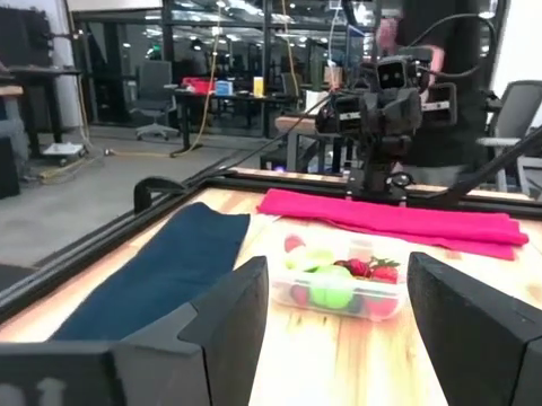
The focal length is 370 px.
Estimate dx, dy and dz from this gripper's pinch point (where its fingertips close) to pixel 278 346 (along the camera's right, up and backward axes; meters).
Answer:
(-0.012, -0.116, -0.237)

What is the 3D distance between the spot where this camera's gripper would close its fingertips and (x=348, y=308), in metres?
0.290

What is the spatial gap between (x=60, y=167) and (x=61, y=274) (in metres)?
3.824

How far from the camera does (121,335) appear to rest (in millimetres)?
350

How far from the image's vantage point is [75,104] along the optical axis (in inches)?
172.63

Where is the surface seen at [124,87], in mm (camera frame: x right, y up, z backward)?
(-1946, 1553, -5092)

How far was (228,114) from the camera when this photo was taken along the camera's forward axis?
4798 mm

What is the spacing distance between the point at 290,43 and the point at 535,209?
400.6 centimetres

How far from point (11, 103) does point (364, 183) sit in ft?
11.760

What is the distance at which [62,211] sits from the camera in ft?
9.324

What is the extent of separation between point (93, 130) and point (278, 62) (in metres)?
2.815

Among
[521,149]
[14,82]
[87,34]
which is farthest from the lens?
[87,34]

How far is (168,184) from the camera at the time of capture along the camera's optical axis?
701 millimetres

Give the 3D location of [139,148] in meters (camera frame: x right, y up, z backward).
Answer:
(-1.636, 0.687, -4.754)

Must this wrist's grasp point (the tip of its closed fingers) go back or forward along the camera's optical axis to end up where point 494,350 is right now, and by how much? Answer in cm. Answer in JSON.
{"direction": "back", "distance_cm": 4.6}

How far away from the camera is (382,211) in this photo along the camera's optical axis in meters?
0.658

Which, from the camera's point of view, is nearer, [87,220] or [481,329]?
[481,329]

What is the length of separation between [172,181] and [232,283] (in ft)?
2.120

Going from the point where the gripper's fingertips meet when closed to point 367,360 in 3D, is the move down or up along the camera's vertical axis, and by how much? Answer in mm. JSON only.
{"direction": "down", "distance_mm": 125}

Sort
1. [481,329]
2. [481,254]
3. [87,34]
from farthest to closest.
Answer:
[87,34], [481,254], [481,329]

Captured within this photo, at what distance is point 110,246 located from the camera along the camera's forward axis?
1.724 ft

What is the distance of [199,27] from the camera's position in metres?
4.577

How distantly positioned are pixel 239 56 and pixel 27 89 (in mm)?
2234

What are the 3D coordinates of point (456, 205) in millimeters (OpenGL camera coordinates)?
(364, -5, -686)

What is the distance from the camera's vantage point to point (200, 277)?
0.453 meters

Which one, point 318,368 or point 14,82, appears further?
point 14,82

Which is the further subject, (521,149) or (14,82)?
(14,82)
